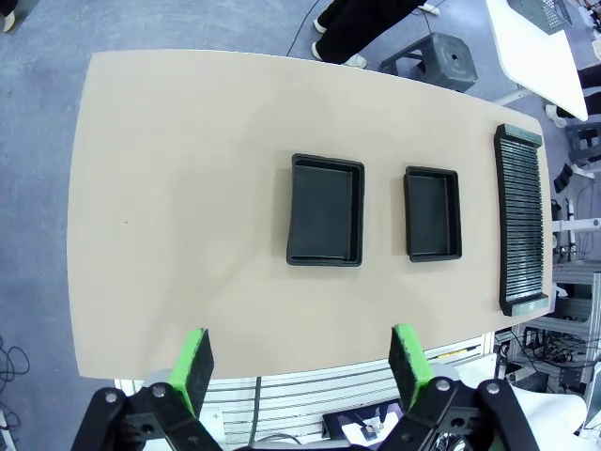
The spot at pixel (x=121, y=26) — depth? 127 cm
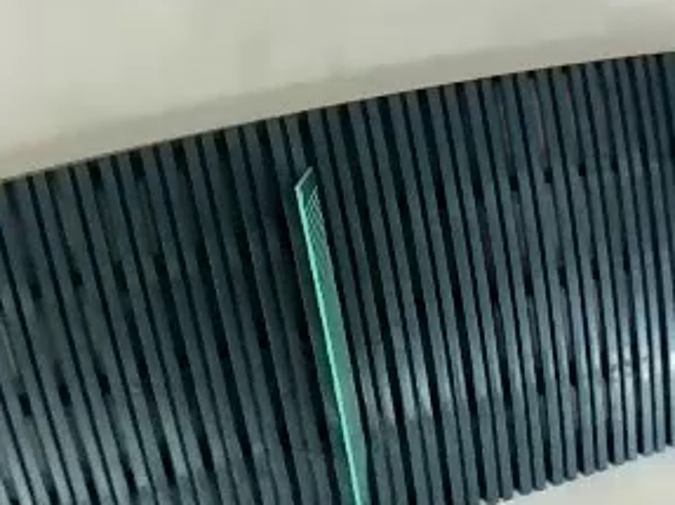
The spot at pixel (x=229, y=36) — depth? 32 cm
